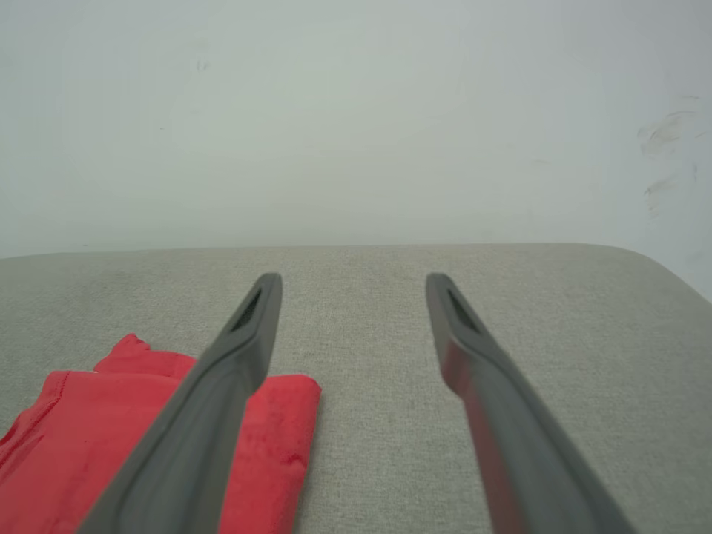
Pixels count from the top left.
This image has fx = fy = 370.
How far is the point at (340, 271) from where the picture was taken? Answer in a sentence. The point at (340, 271) appears at a camera distance of 457 millimeters.
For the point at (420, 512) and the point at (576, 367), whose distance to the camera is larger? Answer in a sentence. Of the point at (420, 512) and the point at (576, 367), the more distant from the viewpoint is the point at (576, 367).
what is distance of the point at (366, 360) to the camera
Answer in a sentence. The depth of the point at (366, 360) is 319 millimeters.
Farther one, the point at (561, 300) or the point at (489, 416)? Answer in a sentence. Comparing how far the point at (561, 300) and the point at (489, 416) are from the camera, the farther is the point at (561, 300).
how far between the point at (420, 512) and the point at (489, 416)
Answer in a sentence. The segment joining the point at (420, 512) and the point at (489, 416) has a length of 196 millimeters.
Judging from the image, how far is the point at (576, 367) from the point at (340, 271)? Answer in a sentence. In the real scene, the point at (576, 367) and the point at (340, 271) are separated by 268 millimeters, point to point.
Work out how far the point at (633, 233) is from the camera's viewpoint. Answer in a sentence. The point at (633, 233) appears at a camera distance of 655 millimeters.
